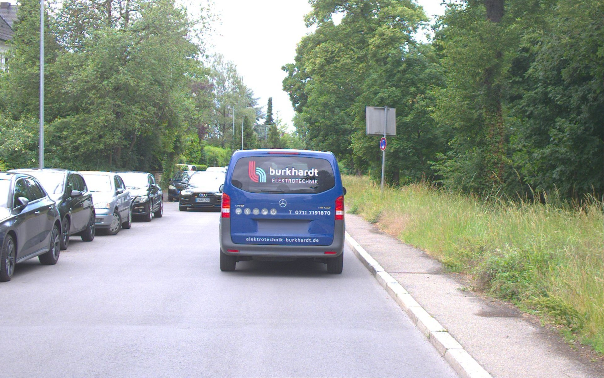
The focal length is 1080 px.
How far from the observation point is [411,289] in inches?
540

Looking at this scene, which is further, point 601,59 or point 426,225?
point 601,59

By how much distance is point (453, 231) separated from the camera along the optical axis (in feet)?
63.0

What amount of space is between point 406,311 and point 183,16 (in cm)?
4121

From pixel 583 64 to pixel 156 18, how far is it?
2275 centimetres

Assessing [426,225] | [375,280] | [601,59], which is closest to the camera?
[375,280]

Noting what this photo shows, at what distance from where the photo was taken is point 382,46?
56305 millimetres

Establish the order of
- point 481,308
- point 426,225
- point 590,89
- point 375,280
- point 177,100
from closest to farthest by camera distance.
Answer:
point 481,308, point 375,280, point 426,225, point 590,89, point 177,100

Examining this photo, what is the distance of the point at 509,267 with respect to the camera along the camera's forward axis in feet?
42.7

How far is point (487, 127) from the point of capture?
28512 mm

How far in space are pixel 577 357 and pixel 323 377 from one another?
222cm

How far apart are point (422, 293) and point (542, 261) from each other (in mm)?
1636

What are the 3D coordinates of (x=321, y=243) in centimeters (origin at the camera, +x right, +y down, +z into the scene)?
(31, 81, 1509)

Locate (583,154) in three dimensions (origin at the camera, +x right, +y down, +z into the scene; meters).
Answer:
(9.59, -1.04, 36.45)

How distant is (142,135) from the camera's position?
55409 mm

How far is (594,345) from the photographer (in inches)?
359

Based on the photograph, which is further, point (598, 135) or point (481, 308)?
point (598, 135)

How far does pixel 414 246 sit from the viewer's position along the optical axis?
71.6 feet

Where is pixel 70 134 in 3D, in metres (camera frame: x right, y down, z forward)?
(-10.64, -2.33, 49.95)

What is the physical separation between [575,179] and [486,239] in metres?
25.5

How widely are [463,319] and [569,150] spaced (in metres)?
27.4

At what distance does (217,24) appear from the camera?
5370 cm

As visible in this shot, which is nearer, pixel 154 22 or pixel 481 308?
pixel 481 308
